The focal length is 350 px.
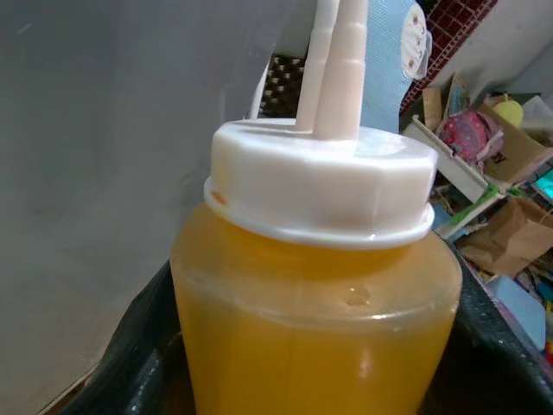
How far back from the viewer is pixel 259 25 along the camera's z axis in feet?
0.900

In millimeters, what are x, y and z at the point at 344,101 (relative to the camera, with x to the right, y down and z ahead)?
(12, -18, 59)

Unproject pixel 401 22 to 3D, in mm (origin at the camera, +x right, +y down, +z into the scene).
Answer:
(279, -413, 771)

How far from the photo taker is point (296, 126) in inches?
2.54

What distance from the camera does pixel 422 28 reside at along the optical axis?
827 mm

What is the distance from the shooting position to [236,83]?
307mm

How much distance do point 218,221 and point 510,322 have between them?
53 millimetres

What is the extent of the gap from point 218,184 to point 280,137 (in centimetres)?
1.4

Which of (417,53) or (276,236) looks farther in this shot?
(417,53)

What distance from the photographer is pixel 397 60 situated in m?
0.793

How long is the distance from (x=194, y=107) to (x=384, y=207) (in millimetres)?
269

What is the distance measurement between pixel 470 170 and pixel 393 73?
75.5 cm

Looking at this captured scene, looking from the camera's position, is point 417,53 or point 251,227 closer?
point 251,227

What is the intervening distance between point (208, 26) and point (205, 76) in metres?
0.041

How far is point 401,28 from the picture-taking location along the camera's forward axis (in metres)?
0.775

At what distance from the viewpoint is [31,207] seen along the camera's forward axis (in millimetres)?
271

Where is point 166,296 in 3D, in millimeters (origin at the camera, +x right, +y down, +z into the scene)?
(-20, 16, 62)

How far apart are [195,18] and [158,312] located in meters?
0.232

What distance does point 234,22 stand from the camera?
258 mm

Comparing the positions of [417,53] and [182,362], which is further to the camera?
[417,53]

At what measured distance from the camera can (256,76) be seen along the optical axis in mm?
316
